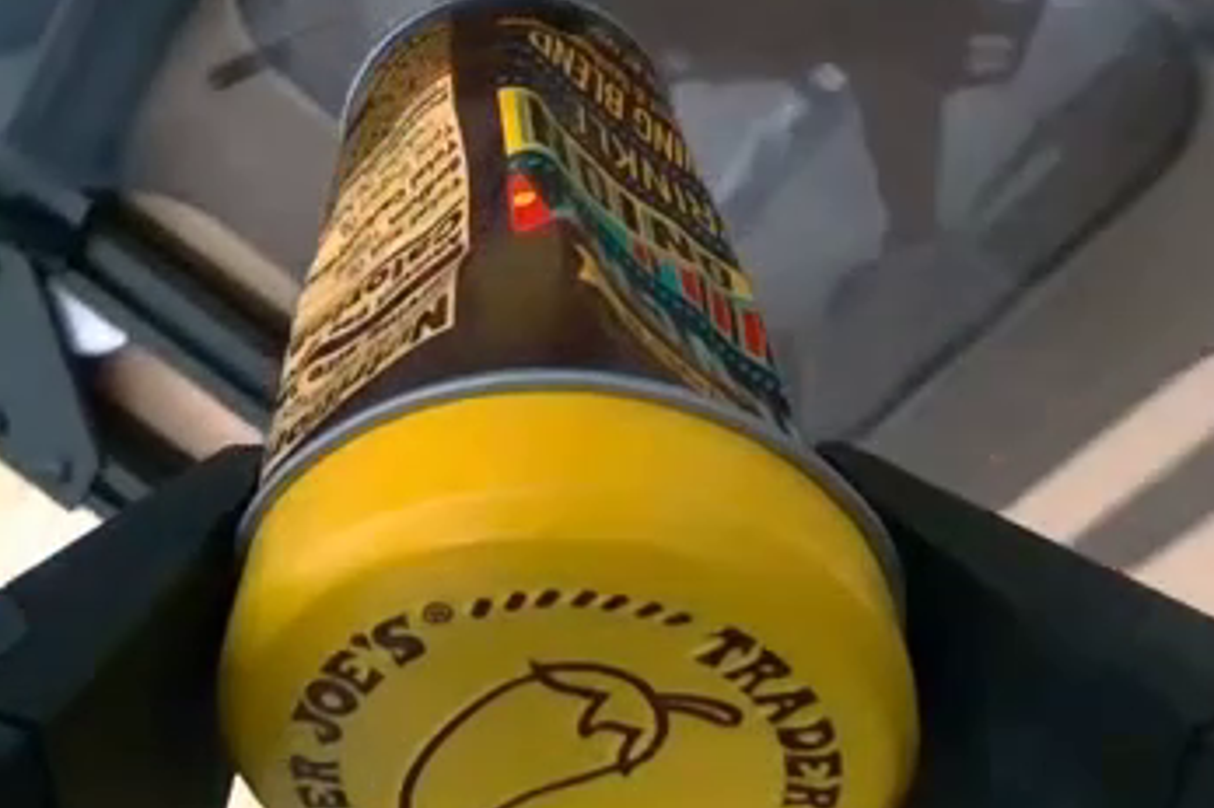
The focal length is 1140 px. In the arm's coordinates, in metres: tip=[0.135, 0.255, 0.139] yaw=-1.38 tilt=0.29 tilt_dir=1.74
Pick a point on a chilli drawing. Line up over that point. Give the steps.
Chilli drawing: pixel (449, 806)
Going straight down, the gripper lands at: (544, 511)
Gap right in the picture ≈ 0.002 m
Gap up in the picture ≈ -0.001 m
Picture right, in the arm's axes = (cos(yaw), sin(yaw)) = (cos(-1.38), sin(-1.38)) = (0.190, -0.982)
Picture up, in the arm's axes = (-sin(yaw), cos(yaw)) = (0.982, 0.190)
Move = gap right × picture right + gap up × picture up = 0.002 × (0.190, -0.982) + (-0.001) × (0.982, 0.190) = (-0.001, -0.002) m
Target = tip + move = (0.135, 0.255) + (-0.001, -0.002) = (0.134, 0.253) m
Length of the move = √((-0.001)² + (-0.002)²) = 0.002 m
Lined up before moving (within 0.02 m)? 0.002 < 0.02, so yes
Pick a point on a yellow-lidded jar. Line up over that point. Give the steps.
Yellow-lidded jar: pixel (565, 673)
Going straight down, the gripper lands at: (544, 511)
Gap right in the picture ≈ 0.009 m
Gap up in the picture ≈ 0.011 m (measured parallel to the ground, though from here the point appears below the landing spot)
Picture right, in the arm's axes = (cos(yaw), sin(yaw)) = (cos(-1.38), sin(-1.38)) = (0.190, -0.982)
Picture up, in the arm's axes = (-sin(yaw), cos(yaw)) = (0.982, 0.190)
Move = gap right × picture right + gap up × picture up = 0.009 × (0.190, -0.982) + 0.011 × (0.982, 0.190) = (0.013, -0.007) m
Target = tip + move = (0.135, 0.255) + (0.013, -0.007) = (0.148, 0.248) m
Length of the move = √(0.013² + (-0.007)²) = 0.015 m
Lined up before moving (within 0.02 m)? 0.015 < 0.02, so yes
